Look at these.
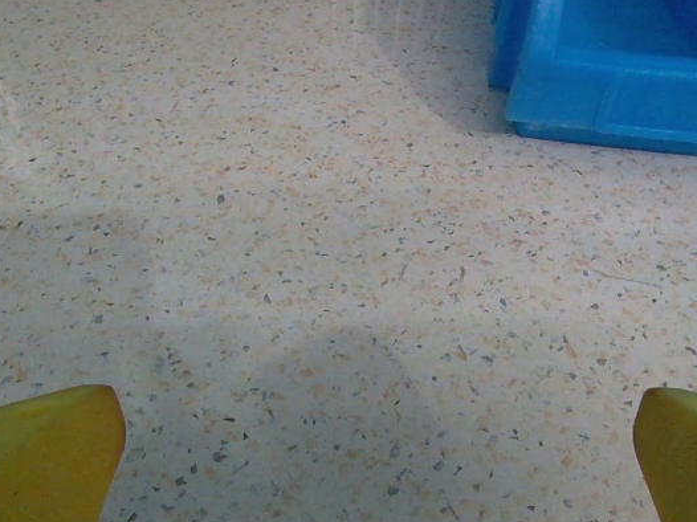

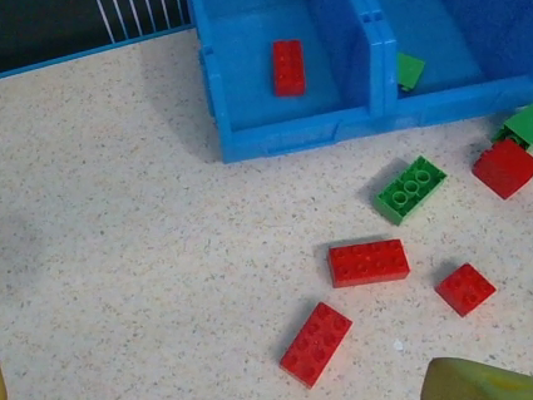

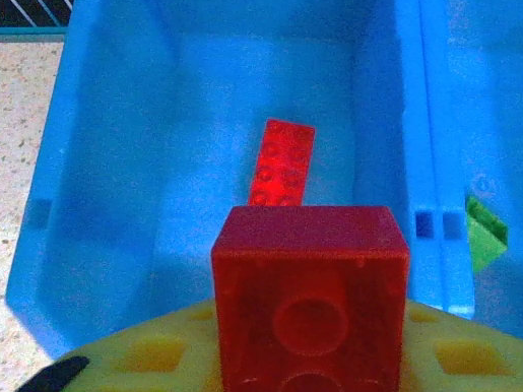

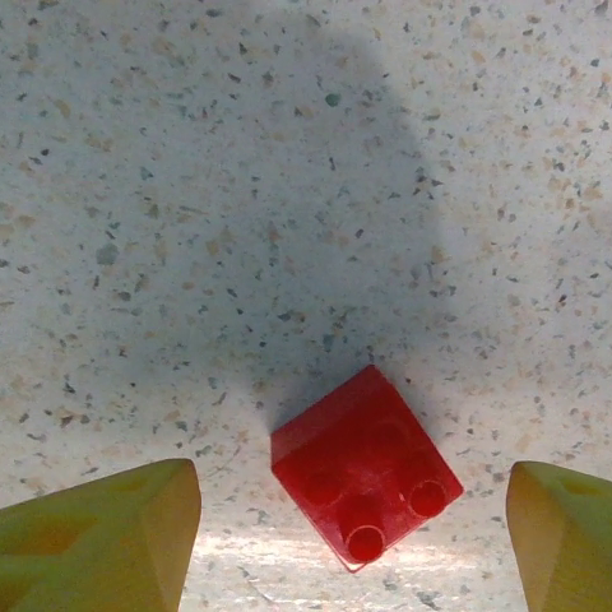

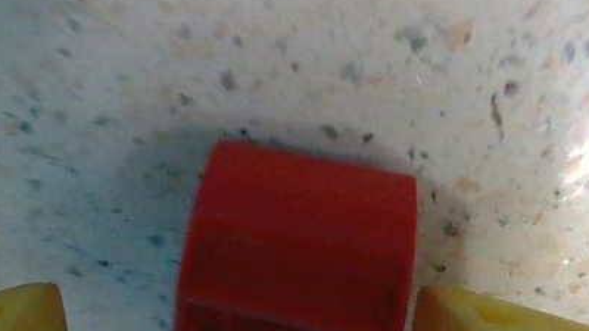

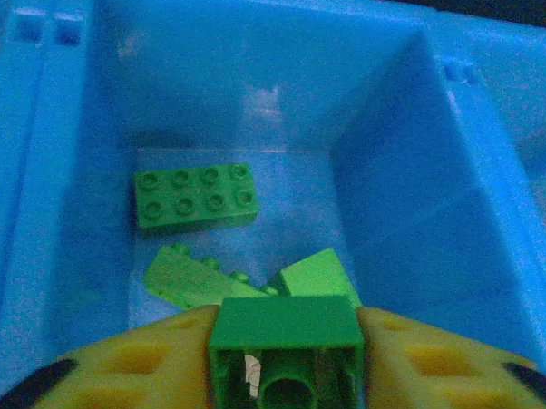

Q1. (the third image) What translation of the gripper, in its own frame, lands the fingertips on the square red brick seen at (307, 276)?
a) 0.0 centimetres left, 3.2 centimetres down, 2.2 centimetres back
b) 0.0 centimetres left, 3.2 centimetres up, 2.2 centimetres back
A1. b

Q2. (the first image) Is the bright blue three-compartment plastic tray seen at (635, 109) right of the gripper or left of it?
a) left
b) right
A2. b

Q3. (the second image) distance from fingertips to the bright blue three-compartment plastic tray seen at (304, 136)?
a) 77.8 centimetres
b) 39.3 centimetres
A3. b

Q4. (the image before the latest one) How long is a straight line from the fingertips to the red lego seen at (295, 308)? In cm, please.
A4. 1.6 centimetres

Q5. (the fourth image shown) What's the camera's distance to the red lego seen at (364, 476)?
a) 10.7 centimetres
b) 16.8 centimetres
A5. a

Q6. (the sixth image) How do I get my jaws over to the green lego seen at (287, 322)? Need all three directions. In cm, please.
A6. 0.0 centimetres right, 1.2 centimetres up, 1.0 centimetres back

